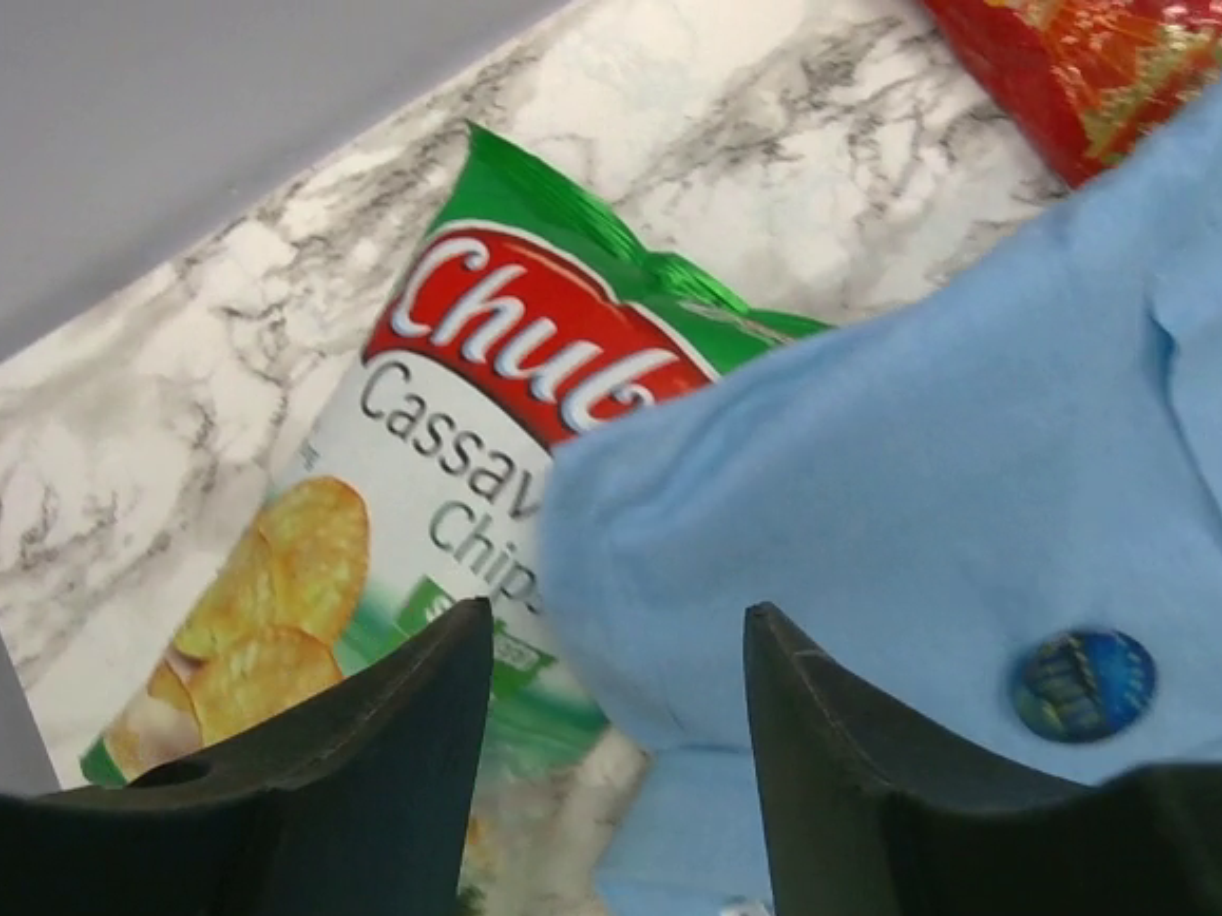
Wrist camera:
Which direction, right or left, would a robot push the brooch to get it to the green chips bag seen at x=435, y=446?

Left.

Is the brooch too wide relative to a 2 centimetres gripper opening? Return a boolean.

True

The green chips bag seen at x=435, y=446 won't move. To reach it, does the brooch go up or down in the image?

Up.

